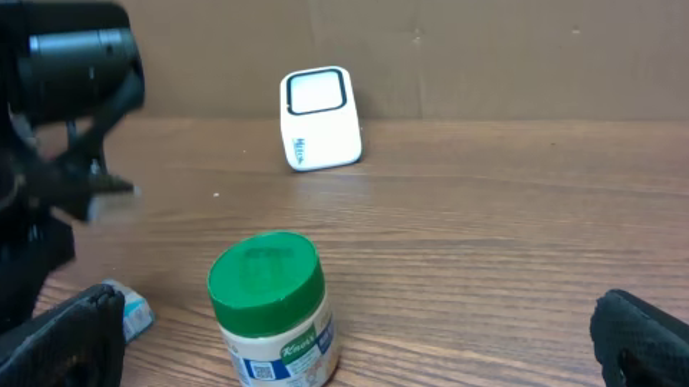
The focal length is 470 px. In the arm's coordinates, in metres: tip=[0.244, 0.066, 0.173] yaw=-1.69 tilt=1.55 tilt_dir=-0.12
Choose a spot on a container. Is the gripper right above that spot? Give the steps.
Container: pixel (267, 281)
Going straight down, the gripper lands: below the picture
Offset right in the picture ~ -0.072 m
Offset up in the picture ~ 0.129 m
Picture right, in the arm's axes = (cos(yaw), sin(yaw)) = (cos(-1.69), sin(-1.69)) = (-0.119, -0.993)
Picture up, in the arm's axes = (-sin(yaw), cos(yaw)) = (0.993, -0.119)
Move = offset right * picture right + offset up * picture up = -0.072 * (-0.119, -0.993) + 0.129 * (0.993, -0.119) = (0.137, 0.056) m
Target = tip + move = (0.244, 0.066) + (0.137, 0.056) = (0.381, 0.122) m
Distance to move = sqrt(0.137**2 + 0.056**2) = 0.148 m
Lined up (within 0.02 m)? 0.148 >= 0.02, so no
